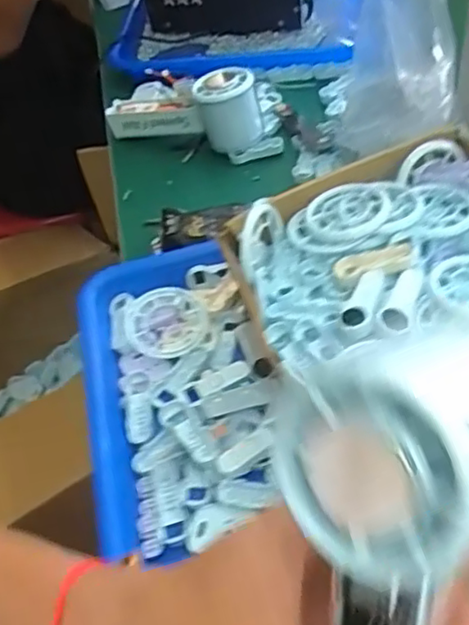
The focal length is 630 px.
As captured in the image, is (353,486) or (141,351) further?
(141,351)

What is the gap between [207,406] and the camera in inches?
16.11

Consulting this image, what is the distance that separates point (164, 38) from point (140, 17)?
4.6 cm

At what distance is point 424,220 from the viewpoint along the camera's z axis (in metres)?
0.399

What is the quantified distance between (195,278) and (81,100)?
1.242 ft

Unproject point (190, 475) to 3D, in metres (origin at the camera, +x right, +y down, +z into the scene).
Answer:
(-0.026, 0.098, 0.384)

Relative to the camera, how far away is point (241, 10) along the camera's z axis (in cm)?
69.7

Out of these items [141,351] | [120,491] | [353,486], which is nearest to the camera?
[353,486]

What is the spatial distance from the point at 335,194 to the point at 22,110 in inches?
20.20

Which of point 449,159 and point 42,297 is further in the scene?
point 42,297

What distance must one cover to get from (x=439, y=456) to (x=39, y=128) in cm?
75.4

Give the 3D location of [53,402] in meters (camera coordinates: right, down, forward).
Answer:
(-0.196, 0.098, 0.710)

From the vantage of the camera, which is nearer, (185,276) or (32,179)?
(185,276)

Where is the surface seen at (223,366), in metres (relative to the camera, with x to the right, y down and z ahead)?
(-0.007, 0.037, 0.433)

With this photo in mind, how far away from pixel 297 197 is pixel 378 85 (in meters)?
0.155

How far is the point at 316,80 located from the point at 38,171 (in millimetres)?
414

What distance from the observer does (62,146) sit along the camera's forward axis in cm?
80.9

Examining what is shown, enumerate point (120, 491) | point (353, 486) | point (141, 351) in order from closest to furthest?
point (353, 486)
point (120, 491)
point (141, 351)

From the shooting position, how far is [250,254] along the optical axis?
395mm

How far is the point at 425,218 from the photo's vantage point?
1.316 feet

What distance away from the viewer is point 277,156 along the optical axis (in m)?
0.589

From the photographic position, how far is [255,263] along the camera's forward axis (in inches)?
15.52

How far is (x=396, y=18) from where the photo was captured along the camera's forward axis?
1.547ft
